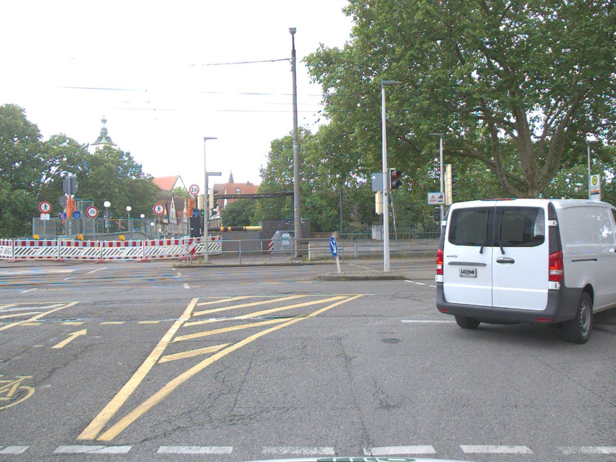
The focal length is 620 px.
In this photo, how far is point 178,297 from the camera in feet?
45.1

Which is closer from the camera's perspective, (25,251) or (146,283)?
(146,283)

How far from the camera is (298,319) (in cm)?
1025

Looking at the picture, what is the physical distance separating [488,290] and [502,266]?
35 centimetres

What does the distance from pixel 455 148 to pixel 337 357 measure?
33458 millimetres

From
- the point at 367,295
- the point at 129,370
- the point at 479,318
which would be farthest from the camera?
the point at 367,295

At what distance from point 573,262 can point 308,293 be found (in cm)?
700

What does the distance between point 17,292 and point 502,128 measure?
29941 mm

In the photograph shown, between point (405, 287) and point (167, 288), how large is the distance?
597 centimetres

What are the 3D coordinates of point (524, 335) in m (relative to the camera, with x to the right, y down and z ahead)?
(2.87, 1.31, 8.13)

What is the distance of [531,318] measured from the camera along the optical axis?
760 cm

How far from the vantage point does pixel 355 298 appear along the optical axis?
42.0ft

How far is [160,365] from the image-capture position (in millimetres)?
6948

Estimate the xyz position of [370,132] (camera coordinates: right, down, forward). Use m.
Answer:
(3.12, -4.64, 30.63)

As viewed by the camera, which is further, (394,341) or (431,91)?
(431,91)

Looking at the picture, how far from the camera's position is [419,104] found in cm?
2789

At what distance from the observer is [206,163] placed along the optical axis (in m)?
26.8

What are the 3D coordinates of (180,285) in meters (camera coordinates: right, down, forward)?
(-3.43, 1.40, 16.89)

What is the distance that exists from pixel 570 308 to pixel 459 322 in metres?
1.76

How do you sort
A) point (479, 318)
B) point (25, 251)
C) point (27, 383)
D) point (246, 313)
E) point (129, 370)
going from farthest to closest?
point (25, 251) → point (246, 313) → point (479, 318) → point (129, 370) → point (27, 383)

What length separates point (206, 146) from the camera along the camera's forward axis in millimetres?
26823

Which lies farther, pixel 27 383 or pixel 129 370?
pixel 129 370

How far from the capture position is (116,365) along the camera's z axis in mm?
7001
